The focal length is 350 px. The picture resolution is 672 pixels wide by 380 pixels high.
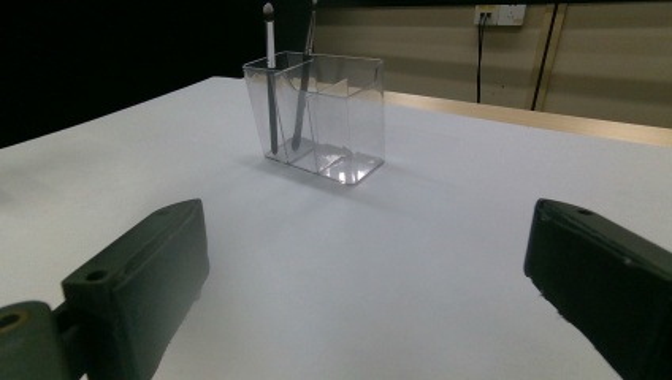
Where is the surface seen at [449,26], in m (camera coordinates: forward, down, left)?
(1.375, -0.654, -0.456)

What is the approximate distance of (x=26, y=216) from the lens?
33.0cm

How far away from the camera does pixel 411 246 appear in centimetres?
24.5

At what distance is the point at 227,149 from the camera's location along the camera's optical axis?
0.41 m

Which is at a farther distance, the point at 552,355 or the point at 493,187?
the point at 493,187

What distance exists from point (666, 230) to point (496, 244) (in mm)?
113

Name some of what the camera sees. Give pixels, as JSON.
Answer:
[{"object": "clear plastic organiser", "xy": [320, 119]}]

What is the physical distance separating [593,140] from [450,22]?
1.21 meters

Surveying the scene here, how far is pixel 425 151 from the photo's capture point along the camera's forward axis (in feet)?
1.18

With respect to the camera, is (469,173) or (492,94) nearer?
(469,173)

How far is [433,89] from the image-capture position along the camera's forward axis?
60.86 inches

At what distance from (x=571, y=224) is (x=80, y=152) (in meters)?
0.54

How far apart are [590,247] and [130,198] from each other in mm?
369

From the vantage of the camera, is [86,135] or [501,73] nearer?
[86,135]

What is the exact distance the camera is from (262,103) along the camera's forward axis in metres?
0.34

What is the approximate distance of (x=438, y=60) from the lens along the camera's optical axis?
1.47 meters

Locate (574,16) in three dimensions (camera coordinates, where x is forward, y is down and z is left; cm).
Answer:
(114.6, -57.9, -80.1)

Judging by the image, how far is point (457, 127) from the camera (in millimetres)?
399
